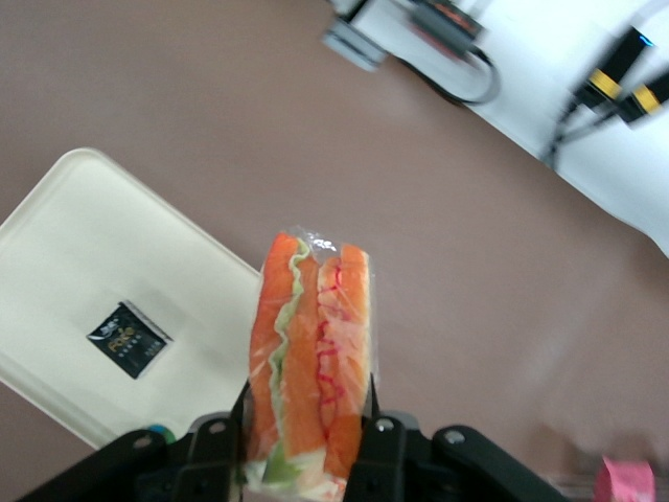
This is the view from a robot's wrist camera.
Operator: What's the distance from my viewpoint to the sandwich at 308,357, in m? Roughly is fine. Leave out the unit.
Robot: 0.13
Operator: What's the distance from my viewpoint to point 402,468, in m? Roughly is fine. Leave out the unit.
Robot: 0.09
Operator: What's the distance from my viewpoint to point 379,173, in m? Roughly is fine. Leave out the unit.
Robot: 0.51
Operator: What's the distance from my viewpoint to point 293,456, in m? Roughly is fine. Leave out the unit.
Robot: 0.11
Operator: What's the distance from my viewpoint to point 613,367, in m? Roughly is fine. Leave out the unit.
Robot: 0.52
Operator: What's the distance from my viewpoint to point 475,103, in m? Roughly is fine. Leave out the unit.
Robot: 0.52
